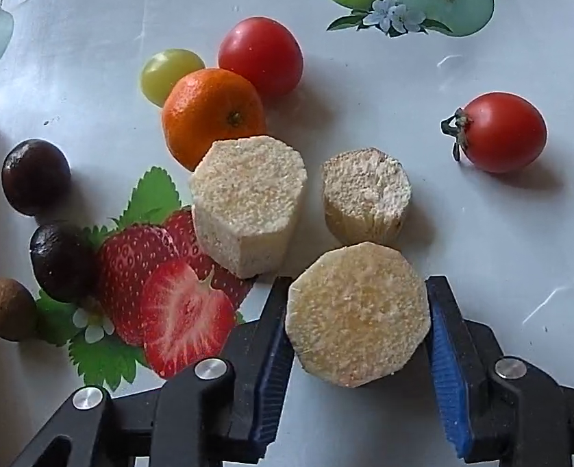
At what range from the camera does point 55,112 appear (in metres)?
0.16

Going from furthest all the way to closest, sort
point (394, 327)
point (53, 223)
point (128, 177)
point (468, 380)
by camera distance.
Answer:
point (128, 177) → point (53, 223) → point (394, 327) → point (468, 380)

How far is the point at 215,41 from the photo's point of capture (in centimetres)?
16.6

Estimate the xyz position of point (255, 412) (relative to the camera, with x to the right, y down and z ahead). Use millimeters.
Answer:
(-7, 35, 77)

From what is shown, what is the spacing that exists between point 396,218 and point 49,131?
0.480 ft

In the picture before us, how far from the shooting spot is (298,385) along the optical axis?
127 millimetres

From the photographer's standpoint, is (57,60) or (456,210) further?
(57,60)

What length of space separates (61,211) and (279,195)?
0.09m

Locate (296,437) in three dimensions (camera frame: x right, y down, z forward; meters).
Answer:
(0.001, 0.064, 0.121)

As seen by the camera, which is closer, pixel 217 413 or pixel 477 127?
pixel 217 413

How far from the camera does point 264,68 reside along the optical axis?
14.0 centimetres

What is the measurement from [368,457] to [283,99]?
13.1 cm

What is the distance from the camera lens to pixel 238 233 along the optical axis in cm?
10.9

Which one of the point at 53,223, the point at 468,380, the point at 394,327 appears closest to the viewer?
the point at 468,380

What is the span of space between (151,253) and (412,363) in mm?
94

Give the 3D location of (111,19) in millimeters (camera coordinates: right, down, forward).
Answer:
(-87, -96, 169)

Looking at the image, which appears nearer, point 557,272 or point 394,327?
point 394,327

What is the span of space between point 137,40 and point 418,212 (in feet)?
0.46

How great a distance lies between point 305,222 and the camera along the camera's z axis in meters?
0.14

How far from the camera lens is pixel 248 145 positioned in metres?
0.12

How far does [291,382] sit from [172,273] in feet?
0.17

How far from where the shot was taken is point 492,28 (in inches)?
6.52

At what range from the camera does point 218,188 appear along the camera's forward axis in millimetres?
114
